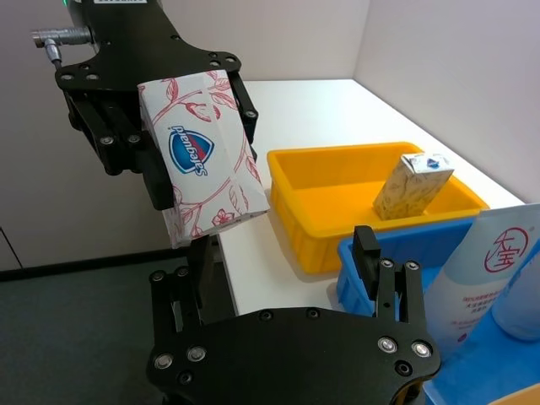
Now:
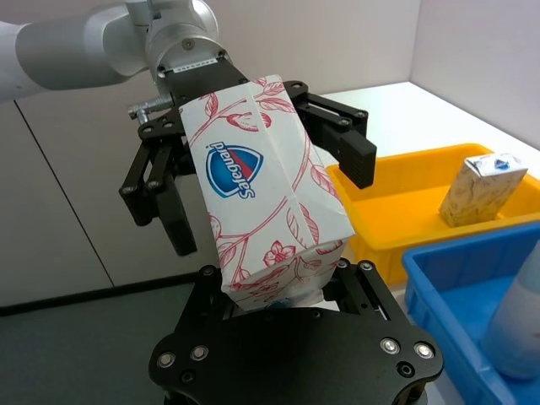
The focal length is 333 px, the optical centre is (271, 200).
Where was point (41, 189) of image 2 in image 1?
out of view
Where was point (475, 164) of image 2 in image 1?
[410, 160]
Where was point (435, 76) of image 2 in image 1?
[377, 77]
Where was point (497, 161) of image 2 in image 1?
[429, 160]
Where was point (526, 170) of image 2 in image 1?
[452, 170]
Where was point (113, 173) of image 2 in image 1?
[28, 139]
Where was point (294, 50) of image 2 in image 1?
[244, 30]
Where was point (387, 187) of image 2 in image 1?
[327, 178]
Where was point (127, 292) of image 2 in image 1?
[39, 274]
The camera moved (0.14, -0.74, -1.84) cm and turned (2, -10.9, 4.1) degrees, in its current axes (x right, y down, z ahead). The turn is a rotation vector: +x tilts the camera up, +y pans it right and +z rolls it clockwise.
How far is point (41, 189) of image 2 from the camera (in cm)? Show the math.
Same point in image 1: out of view, so can't triangulate
Estimated depth ≈ 100.1 cm
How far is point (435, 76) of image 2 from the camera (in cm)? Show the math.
Same point in image 1: (377, 77)
Lens distortion: small
Corrected for the turn = (377, 77) rotated by (-2, 10.9, -4.1) degrees = (440, 71)
Shift in x = 440 − 435 = 5 px, too small to triangulate
Estimated depth ≈ 83.9 cm
